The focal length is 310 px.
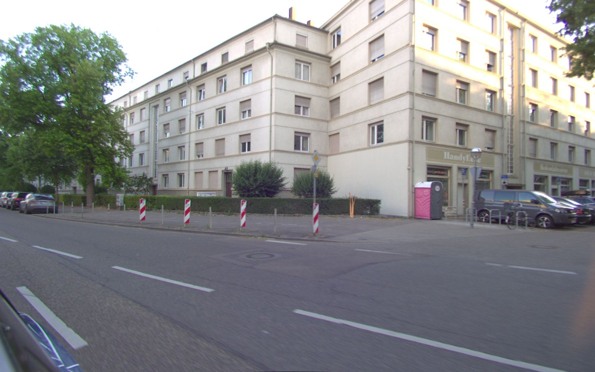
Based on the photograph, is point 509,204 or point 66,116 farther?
point 66,116

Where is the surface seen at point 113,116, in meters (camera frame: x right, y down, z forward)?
(-16.70, -6.16, 28.78)

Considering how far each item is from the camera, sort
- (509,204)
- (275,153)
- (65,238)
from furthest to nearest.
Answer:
1. (275,153)
2. (509,204)
3. (65,238)

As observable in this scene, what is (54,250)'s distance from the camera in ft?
26.2

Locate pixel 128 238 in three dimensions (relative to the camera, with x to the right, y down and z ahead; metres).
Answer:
(-5.55, 1.75, 10.43)

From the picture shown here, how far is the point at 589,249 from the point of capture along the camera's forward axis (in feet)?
26.3

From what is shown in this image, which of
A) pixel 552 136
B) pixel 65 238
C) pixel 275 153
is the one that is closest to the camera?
pixel 65 238

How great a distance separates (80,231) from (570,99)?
139ft

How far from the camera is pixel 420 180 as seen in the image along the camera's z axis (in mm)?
19978

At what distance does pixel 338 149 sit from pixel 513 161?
14.7 metres

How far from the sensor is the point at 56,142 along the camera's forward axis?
2630 cm

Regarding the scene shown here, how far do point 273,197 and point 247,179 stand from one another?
9.52 feet

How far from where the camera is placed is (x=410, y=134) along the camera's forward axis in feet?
64.5

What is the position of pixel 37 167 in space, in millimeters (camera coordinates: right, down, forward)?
(-29355, -1962, 35463)

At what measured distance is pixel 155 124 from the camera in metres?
40.5

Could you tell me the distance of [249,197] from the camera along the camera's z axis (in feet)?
69.1

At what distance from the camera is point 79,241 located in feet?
31.6

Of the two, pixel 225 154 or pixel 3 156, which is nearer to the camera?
pixel 225 154

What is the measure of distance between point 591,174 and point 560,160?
705 cm

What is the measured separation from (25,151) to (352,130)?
127ft

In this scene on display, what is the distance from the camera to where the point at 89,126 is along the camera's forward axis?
27.7 meters

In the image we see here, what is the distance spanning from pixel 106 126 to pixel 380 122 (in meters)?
24.0

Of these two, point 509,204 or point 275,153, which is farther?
point 275,153
